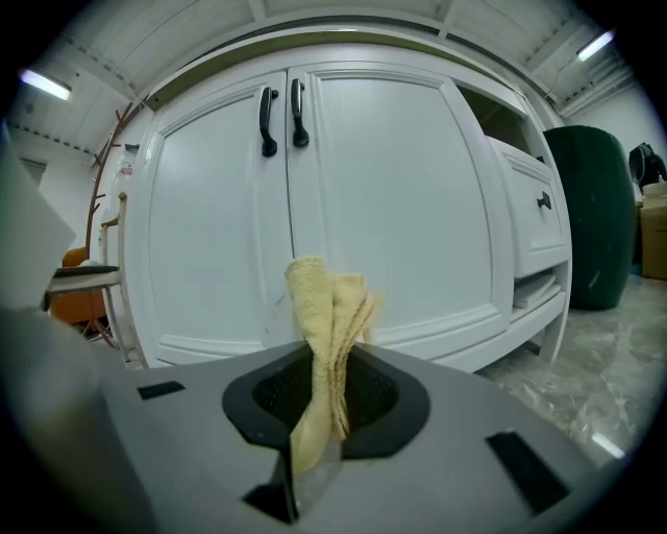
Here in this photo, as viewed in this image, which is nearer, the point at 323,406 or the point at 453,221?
the point at 323,406

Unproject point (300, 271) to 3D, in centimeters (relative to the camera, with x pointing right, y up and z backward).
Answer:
(-2.2, -0.4, -10.2)

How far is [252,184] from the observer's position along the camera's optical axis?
0.16 metres

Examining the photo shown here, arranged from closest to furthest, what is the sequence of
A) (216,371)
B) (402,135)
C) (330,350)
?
(216,371) < (330,350) < (402,135)

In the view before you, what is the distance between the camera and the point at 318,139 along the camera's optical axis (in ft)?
0.50

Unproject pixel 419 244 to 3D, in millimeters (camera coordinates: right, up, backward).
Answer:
(94, 23, -162)

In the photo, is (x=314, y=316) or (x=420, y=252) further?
(x=420, y=252)

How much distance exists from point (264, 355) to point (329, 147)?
0.20 m

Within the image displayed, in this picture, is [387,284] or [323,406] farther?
[387,284]

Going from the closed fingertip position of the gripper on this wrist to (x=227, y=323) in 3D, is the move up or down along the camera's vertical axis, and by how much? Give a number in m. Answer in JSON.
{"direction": "down", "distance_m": 0.020}

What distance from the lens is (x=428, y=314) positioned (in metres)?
0.17

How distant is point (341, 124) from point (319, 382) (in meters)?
0.25

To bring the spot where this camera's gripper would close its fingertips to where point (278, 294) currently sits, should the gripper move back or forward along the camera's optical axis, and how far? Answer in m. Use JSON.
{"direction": "forward", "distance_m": 0.058}

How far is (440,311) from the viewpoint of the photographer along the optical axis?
16.6 centimetres

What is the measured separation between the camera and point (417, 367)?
6.3 centimetres

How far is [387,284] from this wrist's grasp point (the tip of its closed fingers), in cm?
9.2

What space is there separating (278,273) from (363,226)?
0.336ft

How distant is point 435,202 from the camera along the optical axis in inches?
6.28

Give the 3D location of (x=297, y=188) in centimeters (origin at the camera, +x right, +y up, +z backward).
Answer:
(-4.0, 8.3, -15.8)

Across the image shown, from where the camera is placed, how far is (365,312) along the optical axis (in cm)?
10.1

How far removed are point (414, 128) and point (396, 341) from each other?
268mm

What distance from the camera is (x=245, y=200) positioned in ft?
0.52

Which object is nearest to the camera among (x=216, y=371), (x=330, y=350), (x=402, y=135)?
(x=216, y=371)

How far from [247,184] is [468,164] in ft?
0.95

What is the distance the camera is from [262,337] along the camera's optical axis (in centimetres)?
16.9

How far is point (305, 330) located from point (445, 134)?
0.29 meters

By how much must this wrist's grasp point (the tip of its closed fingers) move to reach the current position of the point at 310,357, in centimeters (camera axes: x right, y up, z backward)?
(-0.8, -0.2, 2.0)
